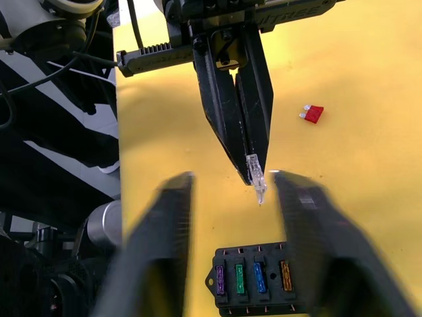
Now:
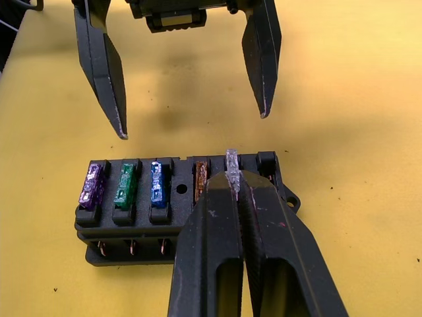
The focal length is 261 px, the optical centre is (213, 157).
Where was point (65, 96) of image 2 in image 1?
hidden
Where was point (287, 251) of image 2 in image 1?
on the gripper
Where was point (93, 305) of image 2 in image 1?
out of view
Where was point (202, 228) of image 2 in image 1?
on the gripper
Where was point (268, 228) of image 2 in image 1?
on the gripper
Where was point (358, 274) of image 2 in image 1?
out of view
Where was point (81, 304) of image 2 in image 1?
out of view
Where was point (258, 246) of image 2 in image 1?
on the gripper
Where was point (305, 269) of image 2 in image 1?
on the gripper
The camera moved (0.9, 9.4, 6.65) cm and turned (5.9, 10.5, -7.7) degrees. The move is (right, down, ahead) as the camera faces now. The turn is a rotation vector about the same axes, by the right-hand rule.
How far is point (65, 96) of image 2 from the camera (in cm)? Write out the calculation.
In image 1: hidden, so can't triangulate
Depth ≈ 18.4 cm
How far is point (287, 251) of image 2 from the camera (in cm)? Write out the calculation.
In image 1: it moves with the camera, so can't triangulate
Depth ≈ 6.0 cm
